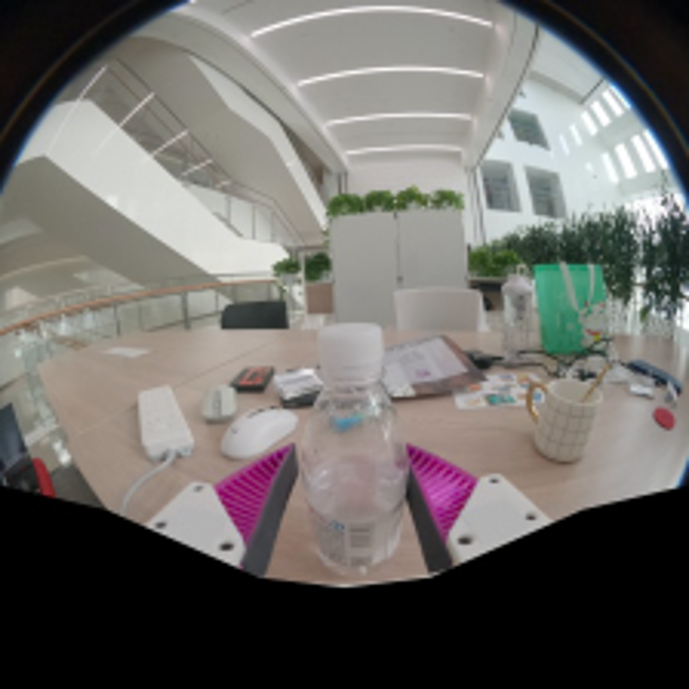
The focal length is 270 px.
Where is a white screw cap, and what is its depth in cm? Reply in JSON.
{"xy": [352, 352], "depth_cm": 11.6}
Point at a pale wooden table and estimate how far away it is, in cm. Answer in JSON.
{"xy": [124, 376], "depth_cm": 59.5}
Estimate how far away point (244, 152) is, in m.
3.993
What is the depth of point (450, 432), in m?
0.329
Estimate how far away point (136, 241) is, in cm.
215.0
